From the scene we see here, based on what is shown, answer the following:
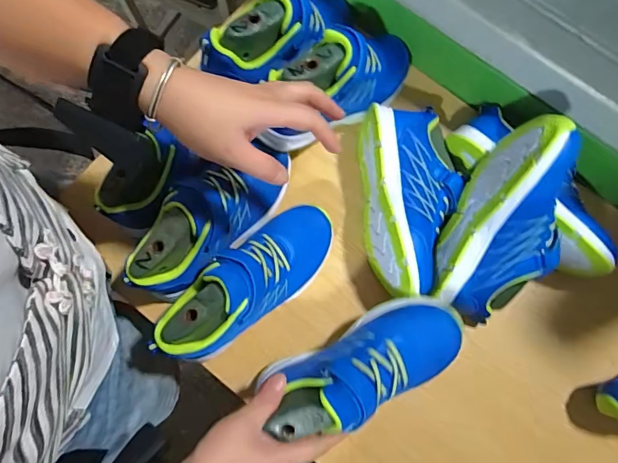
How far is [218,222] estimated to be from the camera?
45.7 centimetres

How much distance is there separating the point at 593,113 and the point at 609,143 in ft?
0.162

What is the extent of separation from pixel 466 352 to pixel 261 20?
441 millimetres

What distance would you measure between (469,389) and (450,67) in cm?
40.2

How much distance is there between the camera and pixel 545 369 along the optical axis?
1.650 ft

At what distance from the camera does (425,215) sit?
0.462 metres

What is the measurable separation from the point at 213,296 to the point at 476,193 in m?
0.295

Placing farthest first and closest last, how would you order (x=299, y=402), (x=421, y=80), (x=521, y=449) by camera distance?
(x=421, y=80) → (x=521, y=449) → (x=299, y=402)

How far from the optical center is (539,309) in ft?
1.694

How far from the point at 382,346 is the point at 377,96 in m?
0.305

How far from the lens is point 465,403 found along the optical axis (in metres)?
0.501

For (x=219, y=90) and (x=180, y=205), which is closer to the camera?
(x=219, y=90)

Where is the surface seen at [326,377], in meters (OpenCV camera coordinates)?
(0.016, 0.134, 0.390)

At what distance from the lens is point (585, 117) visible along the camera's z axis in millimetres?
461

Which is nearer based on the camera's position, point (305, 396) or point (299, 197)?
point (305, 396)

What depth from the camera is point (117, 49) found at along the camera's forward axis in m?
0.295

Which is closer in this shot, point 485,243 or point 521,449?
point 485,243

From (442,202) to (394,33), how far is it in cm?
24.5

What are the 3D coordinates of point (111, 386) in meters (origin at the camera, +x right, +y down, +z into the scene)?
(-0.211, 0.165, 0.454)

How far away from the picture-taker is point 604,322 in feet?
1.678

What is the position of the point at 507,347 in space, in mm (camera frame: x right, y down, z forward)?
(238, 139, 510)

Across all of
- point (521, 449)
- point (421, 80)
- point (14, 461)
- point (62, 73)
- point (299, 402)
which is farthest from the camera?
point (421, 80)

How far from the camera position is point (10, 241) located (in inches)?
9.03
